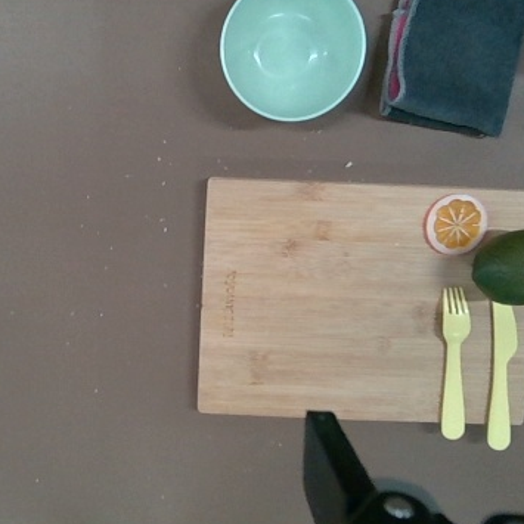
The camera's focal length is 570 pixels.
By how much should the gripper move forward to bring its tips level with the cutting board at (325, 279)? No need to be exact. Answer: 37 cm
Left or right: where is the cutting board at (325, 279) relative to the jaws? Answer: right
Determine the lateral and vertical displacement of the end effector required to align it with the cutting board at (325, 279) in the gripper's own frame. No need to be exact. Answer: right: 15 cm and down: 4 cm
